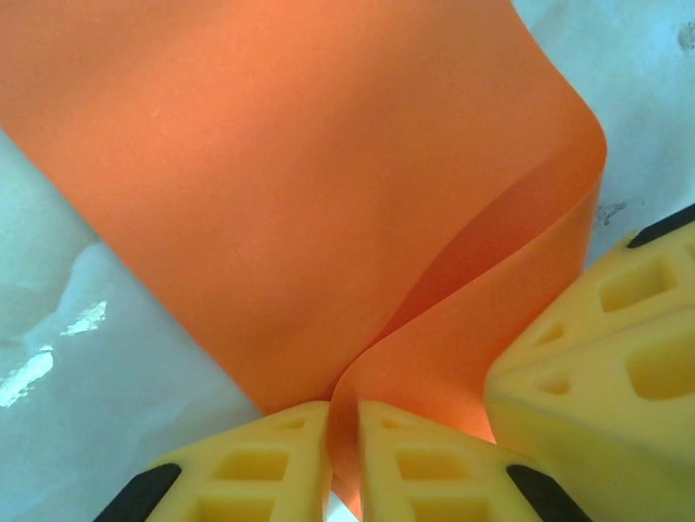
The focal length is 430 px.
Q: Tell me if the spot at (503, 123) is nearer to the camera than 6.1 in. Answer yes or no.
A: yes
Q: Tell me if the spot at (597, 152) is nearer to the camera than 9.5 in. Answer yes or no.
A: yes
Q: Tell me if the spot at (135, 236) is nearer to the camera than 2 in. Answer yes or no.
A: no
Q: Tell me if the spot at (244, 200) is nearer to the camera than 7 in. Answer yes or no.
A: yes
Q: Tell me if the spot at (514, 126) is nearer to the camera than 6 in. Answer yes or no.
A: yes
